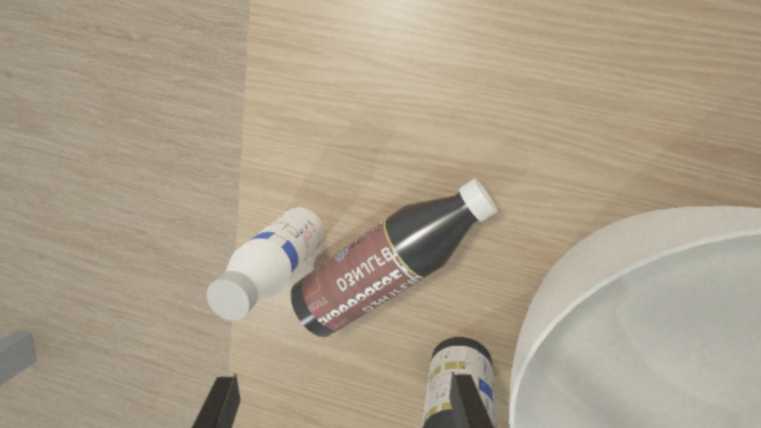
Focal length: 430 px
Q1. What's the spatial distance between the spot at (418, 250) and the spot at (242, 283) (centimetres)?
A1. 12.7

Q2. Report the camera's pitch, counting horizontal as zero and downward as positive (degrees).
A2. 69

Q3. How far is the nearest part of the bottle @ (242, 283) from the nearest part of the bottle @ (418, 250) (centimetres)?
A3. 1.1

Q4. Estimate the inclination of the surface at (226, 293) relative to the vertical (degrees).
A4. 90

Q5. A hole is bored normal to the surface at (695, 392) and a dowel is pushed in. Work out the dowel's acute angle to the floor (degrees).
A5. 90

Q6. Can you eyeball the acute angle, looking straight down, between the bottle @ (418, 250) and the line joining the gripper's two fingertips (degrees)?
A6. 40

